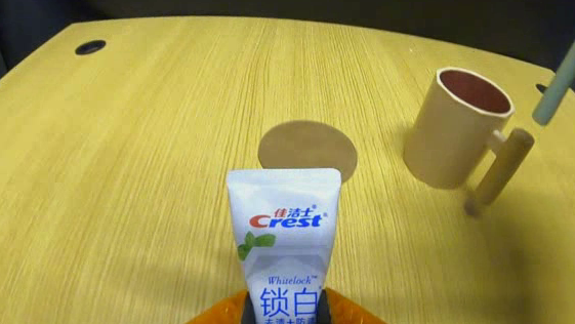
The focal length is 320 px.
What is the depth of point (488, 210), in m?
0.24
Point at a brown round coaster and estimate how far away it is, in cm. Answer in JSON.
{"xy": [305, 144], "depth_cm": 27.5}
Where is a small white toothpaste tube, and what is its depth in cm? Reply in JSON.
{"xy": [282, 200], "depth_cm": 11.0}
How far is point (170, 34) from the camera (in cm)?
42.3
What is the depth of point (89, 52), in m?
0.37
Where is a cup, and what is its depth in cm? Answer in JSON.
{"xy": [464, 113], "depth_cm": 20.5}
